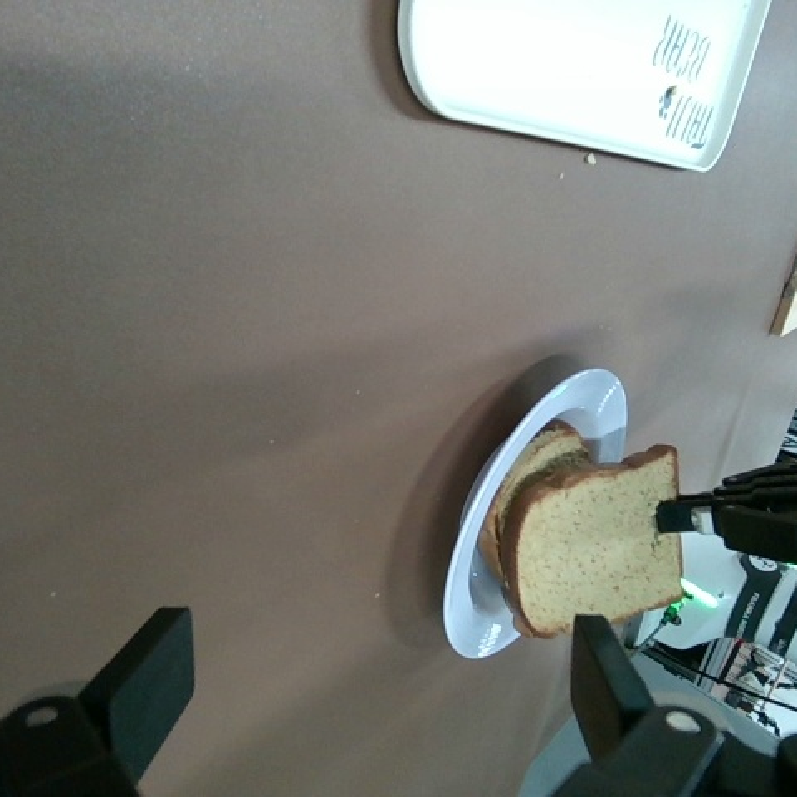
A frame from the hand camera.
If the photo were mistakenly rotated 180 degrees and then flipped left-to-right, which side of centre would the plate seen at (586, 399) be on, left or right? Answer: Right
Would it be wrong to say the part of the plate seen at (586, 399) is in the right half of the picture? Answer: No
